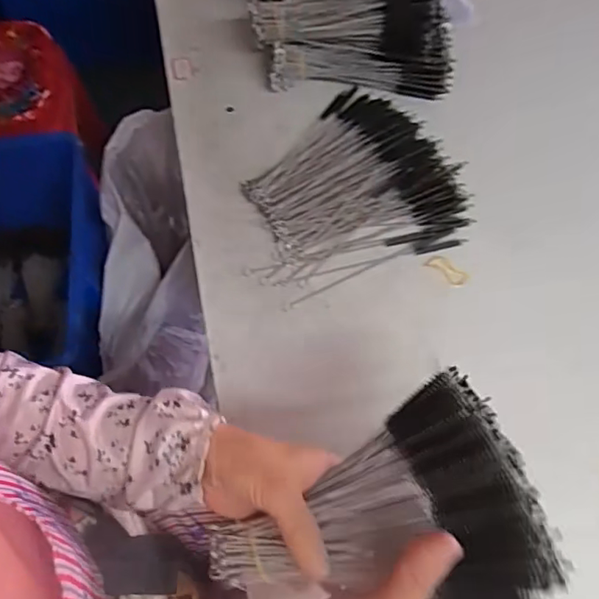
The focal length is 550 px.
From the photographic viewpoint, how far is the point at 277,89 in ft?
2.266

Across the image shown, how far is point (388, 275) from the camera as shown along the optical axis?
56.4 centimetres

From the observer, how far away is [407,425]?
33.6cm

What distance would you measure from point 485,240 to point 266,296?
228mm

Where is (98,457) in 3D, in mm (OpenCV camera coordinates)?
(-134, 106, 351)

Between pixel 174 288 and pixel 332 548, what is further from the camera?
pixel 174 288

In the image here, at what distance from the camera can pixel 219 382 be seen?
50.4 cm

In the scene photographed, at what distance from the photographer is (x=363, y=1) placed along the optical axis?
664 mm

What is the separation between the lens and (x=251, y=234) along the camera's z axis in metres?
0.587

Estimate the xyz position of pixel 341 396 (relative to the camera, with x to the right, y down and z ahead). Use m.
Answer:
(0.037, 0.090, 0.495)

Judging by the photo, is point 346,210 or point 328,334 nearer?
point 328,334

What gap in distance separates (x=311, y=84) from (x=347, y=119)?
0.079 meters

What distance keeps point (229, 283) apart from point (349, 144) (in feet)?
0.694

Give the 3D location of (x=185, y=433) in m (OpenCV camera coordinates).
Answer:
(-0.074, 0.088, 0.344)

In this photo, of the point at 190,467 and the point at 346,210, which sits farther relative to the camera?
the point at 346,210

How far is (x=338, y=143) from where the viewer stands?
0.638 m

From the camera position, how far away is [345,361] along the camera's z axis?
511mm

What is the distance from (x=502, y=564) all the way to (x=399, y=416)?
0.339 feet

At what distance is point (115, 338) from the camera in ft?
2.665

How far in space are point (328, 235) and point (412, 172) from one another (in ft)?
0.362

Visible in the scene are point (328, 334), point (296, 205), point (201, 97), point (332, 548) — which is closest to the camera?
point (332, 548)

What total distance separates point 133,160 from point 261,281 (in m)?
0.482

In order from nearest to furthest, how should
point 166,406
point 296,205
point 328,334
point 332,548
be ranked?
point 332,548 < point 166,406 < point 328,334 < point 296,205
